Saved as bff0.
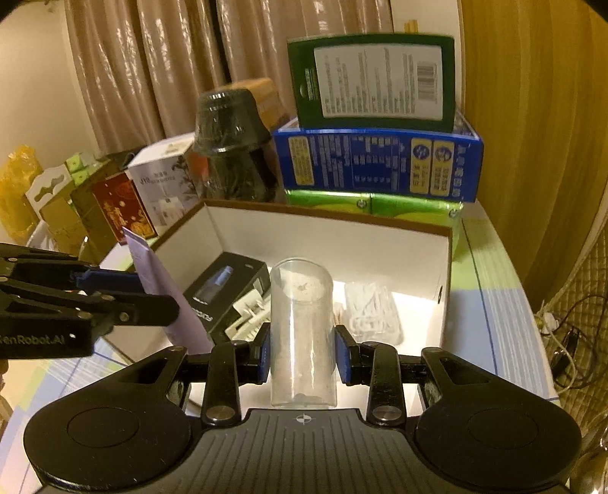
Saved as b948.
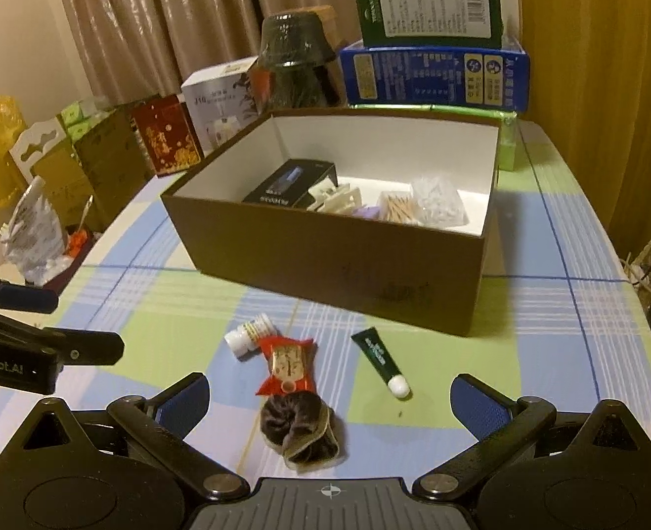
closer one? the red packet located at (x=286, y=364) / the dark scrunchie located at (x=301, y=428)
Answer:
dark scrunchie
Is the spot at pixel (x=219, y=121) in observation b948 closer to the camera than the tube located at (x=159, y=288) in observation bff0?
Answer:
no
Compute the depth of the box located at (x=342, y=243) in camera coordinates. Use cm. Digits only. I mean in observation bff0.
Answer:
34.6
